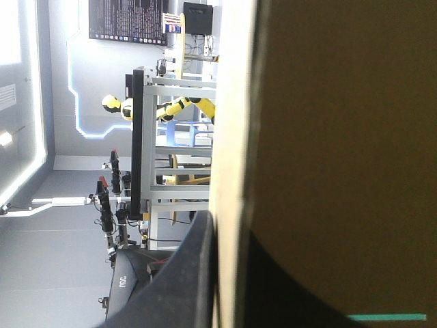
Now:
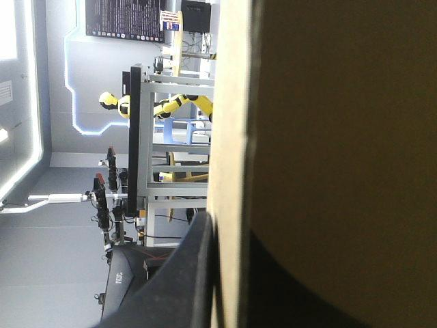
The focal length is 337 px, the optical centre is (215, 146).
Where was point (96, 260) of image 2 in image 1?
[100, 263]
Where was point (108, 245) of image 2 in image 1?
[112, 249]
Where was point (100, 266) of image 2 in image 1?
[104, 270]
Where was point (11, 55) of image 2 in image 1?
[14, 59]
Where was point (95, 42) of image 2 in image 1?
[98, 45]
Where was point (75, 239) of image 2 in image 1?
[79, 242]
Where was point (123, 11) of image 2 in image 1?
[125, 14]
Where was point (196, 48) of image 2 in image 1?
[199, 50]
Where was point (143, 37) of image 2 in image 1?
[145, 40]
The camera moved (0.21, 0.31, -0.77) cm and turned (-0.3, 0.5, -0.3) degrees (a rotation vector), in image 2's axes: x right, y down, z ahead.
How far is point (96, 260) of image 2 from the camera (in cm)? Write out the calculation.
Match in image 1: (100, 263)
Lens distortion: small
Corrected for the turn = (100, 263) rotated by (0.3, -0.5, 0.3) degrees = (96, 261)
Disparity in y = 261 - 260 = 1 px, too small to triangulate
Depth by eye ≈ 437.8 cm
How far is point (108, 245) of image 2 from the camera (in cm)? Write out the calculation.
Match in image 1: (112, 249)
Lens distortion: small
Corrected for the turn = (112, 249) rotated by (0.3, -0.5, 0.3) degrees = (108, 247)
Disparity in y = 247 - 245 = 2 px, too small to triangulate
Depth by eye ≈ 253.0 cm
